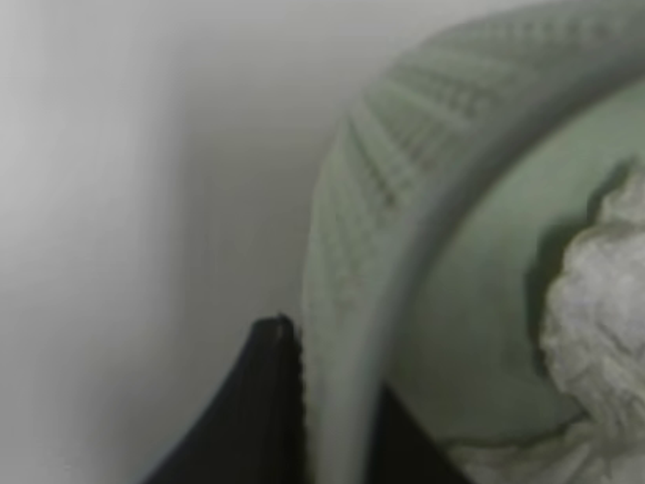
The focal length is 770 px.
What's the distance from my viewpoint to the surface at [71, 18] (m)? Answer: 0.156 m
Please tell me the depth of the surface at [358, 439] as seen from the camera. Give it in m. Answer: 0.086 m
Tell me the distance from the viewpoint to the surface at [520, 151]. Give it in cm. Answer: 15.0 cm
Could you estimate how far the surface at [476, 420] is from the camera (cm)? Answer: 16.3 cm
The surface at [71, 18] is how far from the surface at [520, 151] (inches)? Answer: 3.8 in
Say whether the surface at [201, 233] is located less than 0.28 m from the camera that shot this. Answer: yes
